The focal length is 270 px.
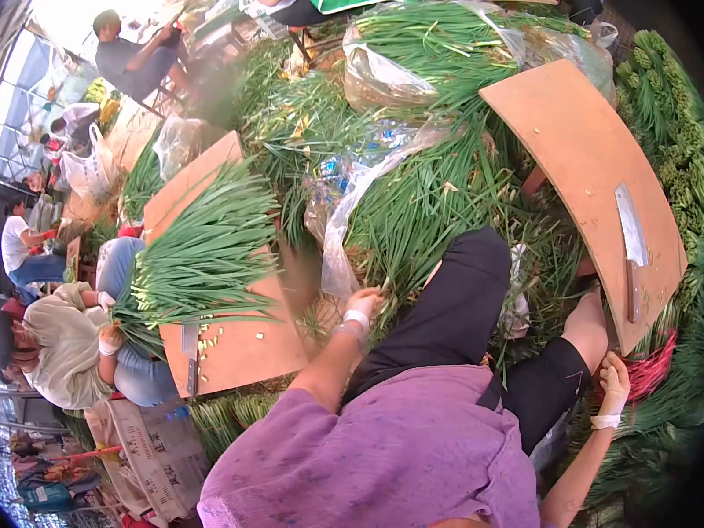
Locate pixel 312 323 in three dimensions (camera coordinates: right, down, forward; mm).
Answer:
(-135, 207, 925)

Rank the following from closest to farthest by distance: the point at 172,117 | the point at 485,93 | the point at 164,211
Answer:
the point at 485,93 < the point at 164,211 < the point at 172,117

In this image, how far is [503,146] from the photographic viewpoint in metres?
0.679

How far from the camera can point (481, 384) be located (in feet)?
1.191

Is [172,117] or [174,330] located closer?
[174,330]

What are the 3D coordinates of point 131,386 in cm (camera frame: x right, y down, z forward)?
(-64.6, 37.8, 54.2)

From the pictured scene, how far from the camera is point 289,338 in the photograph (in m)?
0.506

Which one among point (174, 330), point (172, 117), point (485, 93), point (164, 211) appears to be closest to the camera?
point (485, 93)

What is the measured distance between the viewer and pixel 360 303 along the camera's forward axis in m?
0.572

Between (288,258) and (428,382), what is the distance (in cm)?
63.9

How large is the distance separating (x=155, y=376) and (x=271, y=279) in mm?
564

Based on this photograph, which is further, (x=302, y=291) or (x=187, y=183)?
(x=302, y=291)

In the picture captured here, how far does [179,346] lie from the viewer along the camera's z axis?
0.569 m

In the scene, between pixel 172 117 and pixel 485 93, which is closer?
pixel 485 93

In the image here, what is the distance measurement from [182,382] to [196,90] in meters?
1.829

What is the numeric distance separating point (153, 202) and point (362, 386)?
81.1cm

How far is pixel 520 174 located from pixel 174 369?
1236 millimetres

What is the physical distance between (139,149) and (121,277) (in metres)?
1.446

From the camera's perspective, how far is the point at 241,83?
3.608 ft

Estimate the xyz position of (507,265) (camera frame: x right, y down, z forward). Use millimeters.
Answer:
(300, 4, 461)

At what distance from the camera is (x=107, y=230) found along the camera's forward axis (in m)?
1.328

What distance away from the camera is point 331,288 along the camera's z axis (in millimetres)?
732

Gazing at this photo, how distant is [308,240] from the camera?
2.977ft
